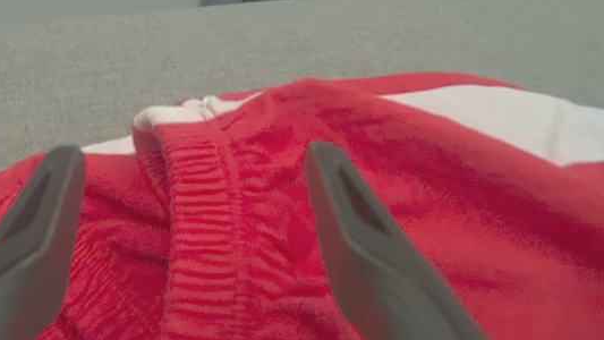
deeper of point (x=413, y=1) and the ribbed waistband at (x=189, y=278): point (x=413, y=1)
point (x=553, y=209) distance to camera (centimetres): 16.3
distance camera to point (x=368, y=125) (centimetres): 15.7
